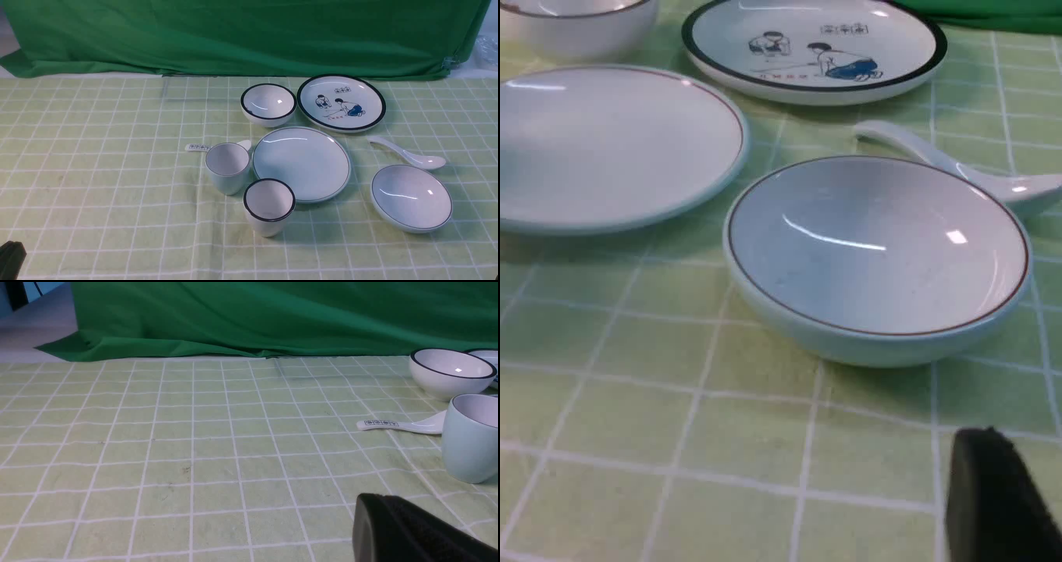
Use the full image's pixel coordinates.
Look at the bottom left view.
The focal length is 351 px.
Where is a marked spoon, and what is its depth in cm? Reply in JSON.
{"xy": [400, 424], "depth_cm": 43.9}
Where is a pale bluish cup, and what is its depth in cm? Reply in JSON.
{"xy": [470, 437], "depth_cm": 33.2}
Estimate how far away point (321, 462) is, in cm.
38.1
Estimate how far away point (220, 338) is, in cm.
62.2
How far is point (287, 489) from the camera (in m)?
0.343
